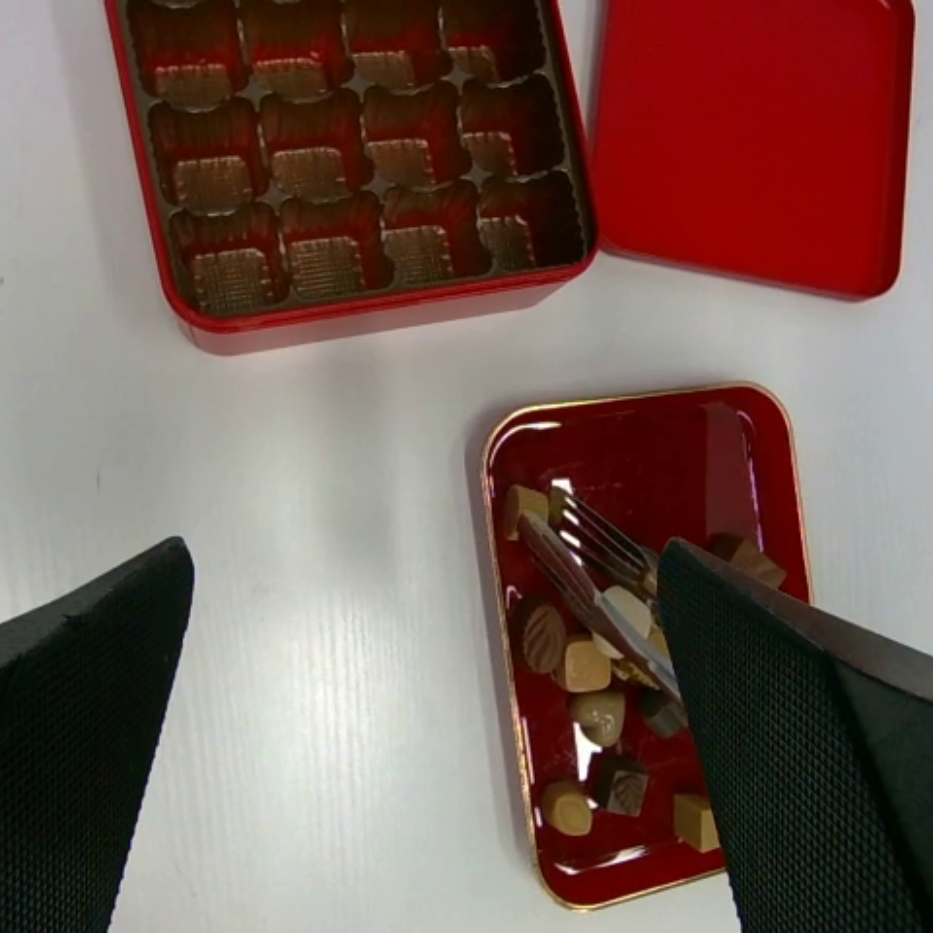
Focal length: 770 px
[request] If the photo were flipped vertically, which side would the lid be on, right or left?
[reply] right
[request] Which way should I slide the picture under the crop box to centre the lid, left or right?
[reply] left
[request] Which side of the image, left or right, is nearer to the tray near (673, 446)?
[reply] right
